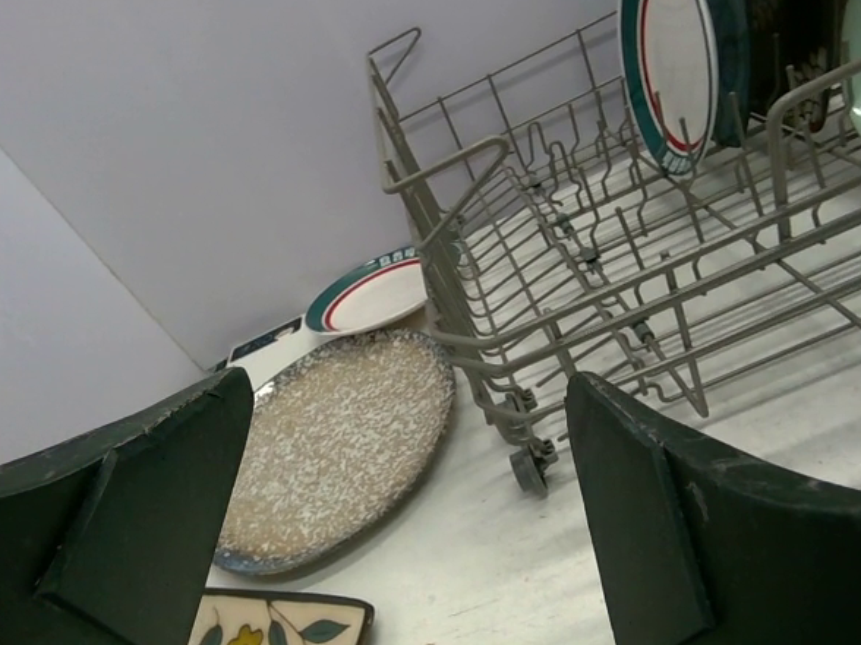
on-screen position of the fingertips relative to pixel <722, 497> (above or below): above
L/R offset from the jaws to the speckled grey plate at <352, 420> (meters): left by 0.066
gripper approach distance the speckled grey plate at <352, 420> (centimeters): 18.4
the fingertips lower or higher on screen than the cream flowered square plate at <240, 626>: higher
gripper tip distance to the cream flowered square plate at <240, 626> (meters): 0.347
